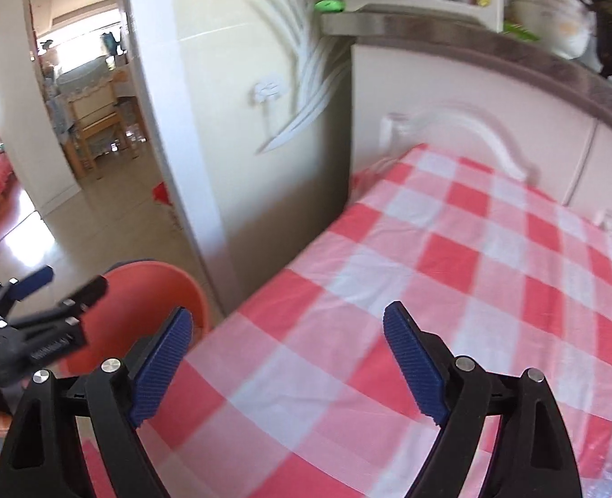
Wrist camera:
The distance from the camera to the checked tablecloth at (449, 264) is 0.22 m.
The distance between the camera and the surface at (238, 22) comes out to 0.29 m.
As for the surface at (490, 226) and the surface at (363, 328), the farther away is the surface at (490, 226).
